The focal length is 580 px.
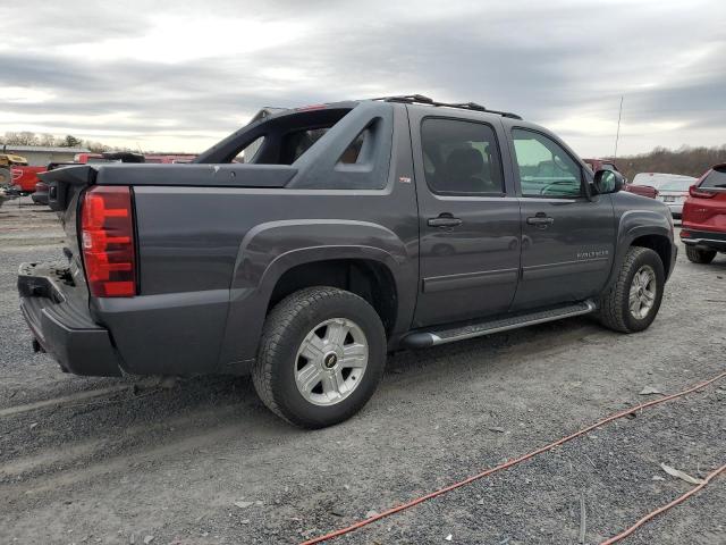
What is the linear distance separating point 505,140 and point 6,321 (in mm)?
4656

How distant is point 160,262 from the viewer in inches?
105

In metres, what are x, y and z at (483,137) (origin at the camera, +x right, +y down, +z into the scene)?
(0.85, -0.94, 4.09)

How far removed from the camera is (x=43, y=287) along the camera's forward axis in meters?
3.24

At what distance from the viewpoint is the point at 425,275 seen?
358 centimetres

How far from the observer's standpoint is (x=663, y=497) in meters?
2.66

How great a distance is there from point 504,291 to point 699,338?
7.77ft

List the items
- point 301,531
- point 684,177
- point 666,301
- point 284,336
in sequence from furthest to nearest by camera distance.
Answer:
point 684,177
point 666,301
point 284,336
point 301,531

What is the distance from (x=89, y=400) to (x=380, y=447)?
6.31 ft

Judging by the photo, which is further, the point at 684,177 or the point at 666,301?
the point at 684,177

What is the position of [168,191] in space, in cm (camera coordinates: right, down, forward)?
(-90, -37, 268)

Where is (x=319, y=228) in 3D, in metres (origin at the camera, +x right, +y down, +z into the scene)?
(-0.23, -0.23, 3.10)

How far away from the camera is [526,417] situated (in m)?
3.50

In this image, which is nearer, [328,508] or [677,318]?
[328,508]

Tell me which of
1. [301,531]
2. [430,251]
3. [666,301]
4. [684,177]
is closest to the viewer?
[301,531]

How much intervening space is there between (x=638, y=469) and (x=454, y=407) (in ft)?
3.62

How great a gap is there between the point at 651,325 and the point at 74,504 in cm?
514

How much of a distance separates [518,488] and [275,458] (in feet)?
3.98

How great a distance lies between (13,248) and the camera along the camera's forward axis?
10281 millimetres

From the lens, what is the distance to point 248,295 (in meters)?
2.90

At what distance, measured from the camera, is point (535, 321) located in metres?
4.35

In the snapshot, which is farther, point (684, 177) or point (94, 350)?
point (684, 177)

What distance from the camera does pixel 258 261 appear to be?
2.89 meters
